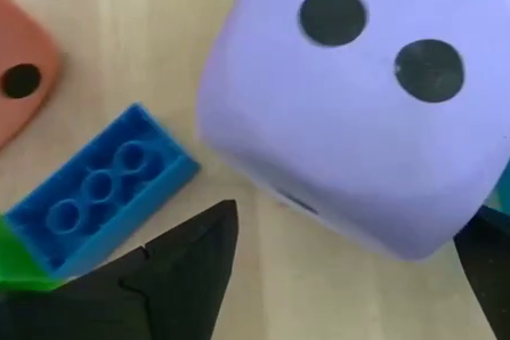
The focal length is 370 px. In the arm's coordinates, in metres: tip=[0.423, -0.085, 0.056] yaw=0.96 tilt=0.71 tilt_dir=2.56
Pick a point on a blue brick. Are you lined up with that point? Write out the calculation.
Blue brick: pixel (79, 216)
Going straight down, the gripper lands at: (342, 212)
Error right in the image ≈ -0.096 m
Error up in the image ≈ 0.003 m
Image right, in the arm's axes = (cos(yaw), sin(yaw)) = (cos(0.96), sin(0.96)) = (0.574, 0.819)
Image up, in the arm's axes = (-sin(yaw), cos(yaw)) = (-0.819, 0.574)
Move = error right · image right + error up · image up = -0.096 · (0.574, 0.819) + 0.003 · (-0.819, 0.574) = (-0.058, -0.077) m
New position = tip + move = (0.423, -0.085) + (-0.058, -0.077) = (0.365, -0.162) m
Distance to move = √((-0.058)² + (-0.077)²) = 0.096 m
Lined up (within 0.02 m)? 0.096 ≥ 0.02, so no
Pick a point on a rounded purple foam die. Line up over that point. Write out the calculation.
Rounded purple foam die: pixel (372, 79)
Going straight down, the gripper lands at: (342, 212)
Error right in the image ≈ 0.005 m
Error up in the image ≈ 0.021 m
Image right, in the arm's axes = (cos(yaw), sin(yaw)) = (cos(0.96), sin(0.96)) = (0.574, 0.819)
Image up, in the arm's axes = (-sin(yaw), cos(yaw)) = (-0.819, 0.574)
Move = error right · image right + error up · image up = 0.005 · (0.574, 0.819) + 0.021 · (-0.819, 0.574) = (-0.014, 0.016) m
New position = tip + move = (0.423, -0.085) + (-0.014, 0.016) = (0.409, -0.069) m
Distance to move = √((-0.014)² + 0.016²) = 0.021 m
Lined up before the move (within 0.02 m)? 0.021 ≥ 0.02, so no
